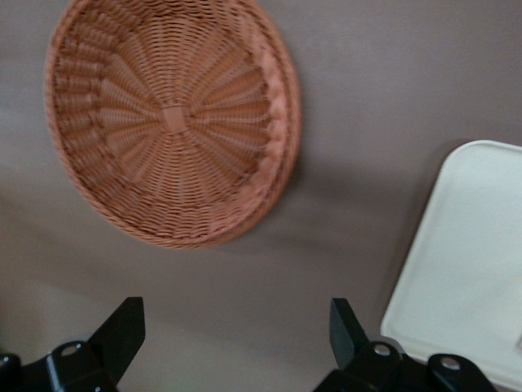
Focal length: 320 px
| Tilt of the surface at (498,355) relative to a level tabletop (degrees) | 0° |
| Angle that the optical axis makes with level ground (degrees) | 69° |
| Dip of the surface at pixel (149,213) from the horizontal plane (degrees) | 59° |
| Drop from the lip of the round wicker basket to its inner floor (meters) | 0.050 m |
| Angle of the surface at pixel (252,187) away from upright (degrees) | 33° |
